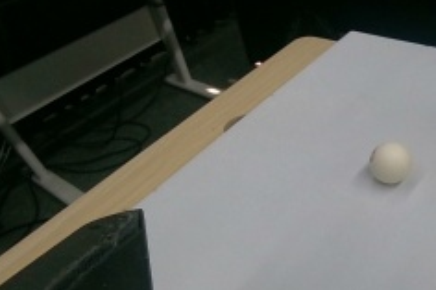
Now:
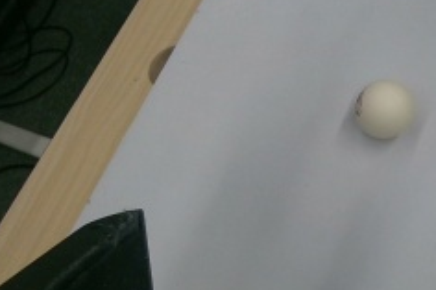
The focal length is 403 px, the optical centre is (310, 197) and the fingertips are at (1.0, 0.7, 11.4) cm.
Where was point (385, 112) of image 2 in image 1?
[392, 160]
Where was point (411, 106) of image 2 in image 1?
[412, 161]
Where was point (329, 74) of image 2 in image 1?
[356, 143]
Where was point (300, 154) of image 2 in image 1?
[322, 187]
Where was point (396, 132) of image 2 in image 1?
[400, 178]
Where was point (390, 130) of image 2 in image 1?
[395, 176]
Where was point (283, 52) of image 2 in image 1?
[325, 126]
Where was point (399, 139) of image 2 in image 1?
[402, 185]
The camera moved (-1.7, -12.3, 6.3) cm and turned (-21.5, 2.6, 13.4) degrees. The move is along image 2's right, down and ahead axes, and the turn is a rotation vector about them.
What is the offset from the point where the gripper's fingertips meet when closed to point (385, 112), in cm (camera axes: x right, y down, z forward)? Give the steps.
Match in image 1: (392, 160)
Lens distortion: small
Corrected for the turn = (392, 160) rotated by (21.5, -2.6, -13.4) degrees = (351, -23)
Disparity in y = -23 - 112 = -135 px
Pixels from centre = -23 - 197 = -220 px
Depth = (focal length * move down - pixels from centre * move ahead) / disparity = (403 * (-12.3) - (-220) * 6.3) / (-135) = (-4956.9 - (-1386)) / (-135) = -3570.9 / (-135) = 26.5 cm
Right of the camera = (x - centre x) * depth / focal length = (385 - 310) * 26.5 / 403 = 4.9 cm
Down from the camera = (y - centre y) * depth / focal length = (112 - 197) * 26.5 / 403 = -5.6 cm
From the fingertips = (right, down, depth) - fingertips = (4.9, -5.6, 26.5) - (1.0, 0.7, 11.4) = (3.9, -6.3, 15.1) cm
Between the fingers? no
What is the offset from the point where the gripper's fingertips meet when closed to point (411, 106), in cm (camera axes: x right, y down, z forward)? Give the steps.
Match in image 1: (412, 161)
Lens distortion: small
Corrected for the turn = (412, 161) rotated by (21.5, -2.6, -13.4) degrees = (373, -27)
Disparity in y = -27 - 106 = -133 px
Pixels from centre = -27 - 197 = -224 px
Depth = (focal length * move down - pixels from centre * move ahead) / disparity = (403 * (-12.3) - (-224) * 6.3) / (-133) = (-4956.9 - (-1411.2)) / (-133) = -3545.7 / (-133) = 26.7 cm
Right of the camera = (x - centre x) * depth / focal length = (411 - 310) * 26.7 / 403 = 6.7 cm
Down from the camera = (y - centre y) * depth / focal length = (106 - 197) * 26.7 / 403 = -6.0 cm
From the fingertips = (right, down, depth) - fingertips = (6.7, -6.0, 26.7) - (1.0, 0.7, 11.4) = (5.7, -6.7, 15.3) cm
Between the fingers? no
